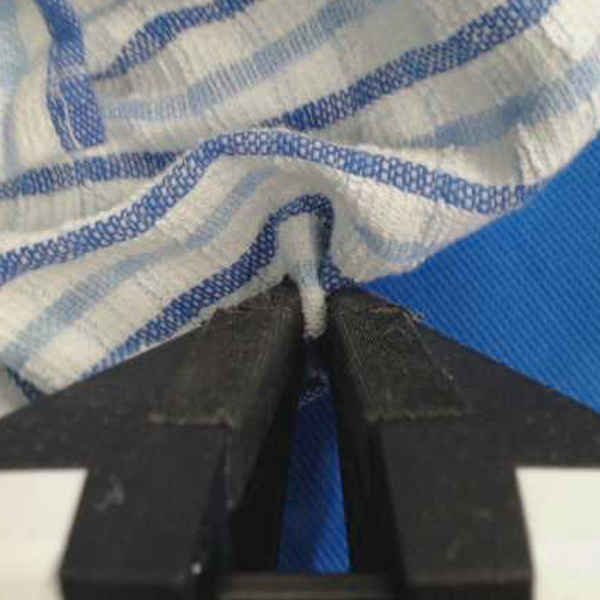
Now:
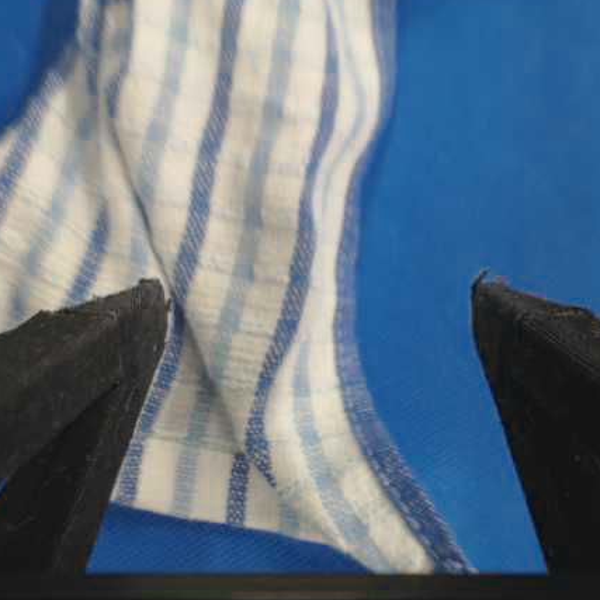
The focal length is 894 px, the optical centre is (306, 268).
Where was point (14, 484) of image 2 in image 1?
on the gripper
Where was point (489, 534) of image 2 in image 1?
hidden
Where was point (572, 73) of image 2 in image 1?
out of view
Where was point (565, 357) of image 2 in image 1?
on the gripper
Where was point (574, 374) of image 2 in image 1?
on the gripper
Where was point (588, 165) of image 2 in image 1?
out of view
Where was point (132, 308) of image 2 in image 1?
on the gripper
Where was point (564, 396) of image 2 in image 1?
on the gripper
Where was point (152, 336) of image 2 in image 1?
on the gripper
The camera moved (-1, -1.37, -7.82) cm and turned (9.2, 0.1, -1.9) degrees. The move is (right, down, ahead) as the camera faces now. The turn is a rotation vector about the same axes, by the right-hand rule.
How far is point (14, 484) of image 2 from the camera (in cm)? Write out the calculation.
Match in image 1: it moves with the camera, so can't triangulate
Depth: about 13.3 cm
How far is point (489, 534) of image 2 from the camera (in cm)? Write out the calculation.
Match in image 1: hidden, so can't triangulate
Depth: about 23.2 cm
